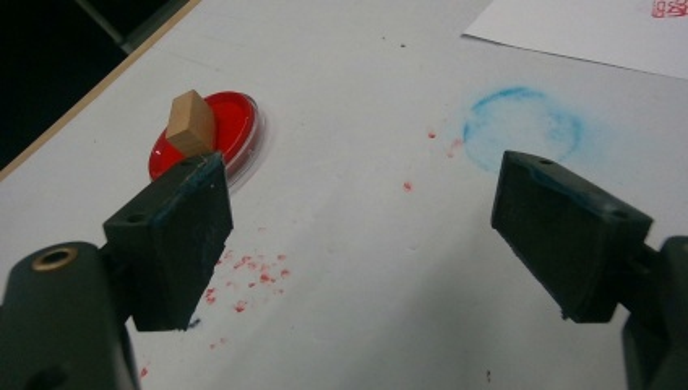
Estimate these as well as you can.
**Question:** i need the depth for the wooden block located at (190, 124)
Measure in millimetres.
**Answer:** ~186 mm

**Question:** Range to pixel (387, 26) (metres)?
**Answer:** ~0.228 m

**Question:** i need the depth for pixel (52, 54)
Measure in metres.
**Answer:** ~1.319 m

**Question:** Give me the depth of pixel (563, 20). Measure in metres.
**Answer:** ~0.173 m

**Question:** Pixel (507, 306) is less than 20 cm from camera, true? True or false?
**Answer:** true

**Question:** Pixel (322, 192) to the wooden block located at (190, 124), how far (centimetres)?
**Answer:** ~8.0 cm

